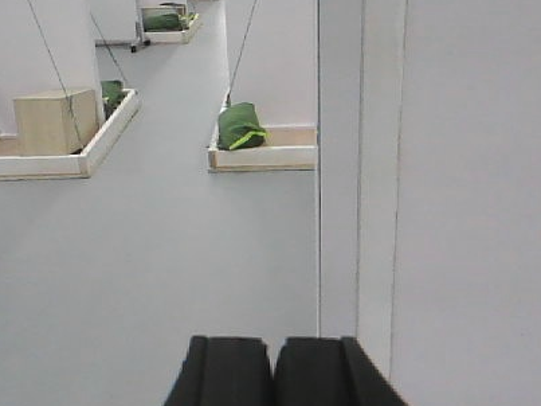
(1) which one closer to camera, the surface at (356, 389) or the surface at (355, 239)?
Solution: the surface at (356, 389)
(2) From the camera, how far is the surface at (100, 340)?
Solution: 1734 millimetres
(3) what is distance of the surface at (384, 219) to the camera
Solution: 543 millimetres
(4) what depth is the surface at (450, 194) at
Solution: 537 millimetres
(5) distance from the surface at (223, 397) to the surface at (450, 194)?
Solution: 471 millimetres
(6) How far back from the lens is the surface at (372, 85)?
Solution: 498 millimetres
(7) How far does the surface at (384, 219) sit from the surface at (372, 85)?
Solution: 112 millimetres
